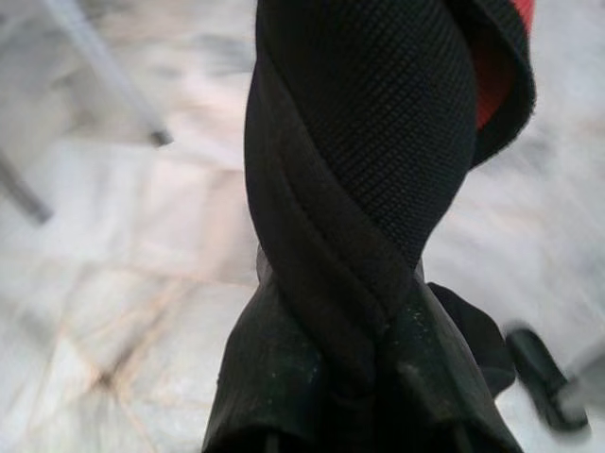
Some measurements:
what's the real distance the point at (66, 310) to the point at (24, 396)
(in cm) Answer in a sentence. Answer: That's roughly 17.5 centimeters.
I need the actual distance from the point at (113, 242) to the point at (86, 373), not the on-screen one. (in cm) Tell me briefly. Answer: Approximately 26.9 centimeters.
What distance is the point at (24, 396) from the camera at? (in cm) Answer in a sentence. Answer: That's 74.2 centimeters.
Give me the depth of the point at (572, 134). (in cm) Answer in a sentence. Answer: The depth is 82.8 centimeters.
